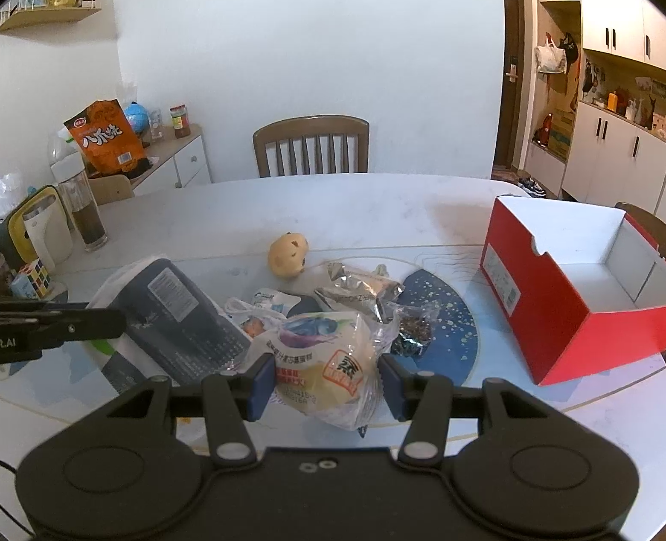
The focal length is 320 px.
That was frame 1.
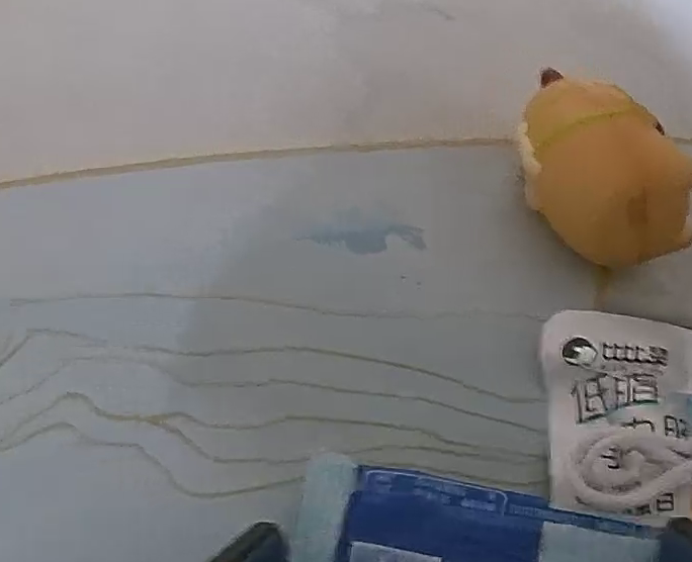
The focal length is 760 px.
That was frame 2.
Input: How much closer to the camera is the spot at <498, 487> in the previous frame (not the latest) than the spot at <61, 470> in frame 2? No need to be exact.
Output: 0.13 meters.
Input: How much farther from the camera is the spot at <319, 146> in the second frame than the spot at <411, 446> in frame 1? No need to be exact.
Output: 0.20 meters.
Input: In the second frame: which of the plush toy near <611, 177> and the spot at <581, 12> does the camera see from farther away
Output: The spot at <581, 12>.
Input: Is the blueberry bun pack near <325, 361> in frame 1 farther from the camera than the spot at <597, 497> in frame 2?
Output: Nope.
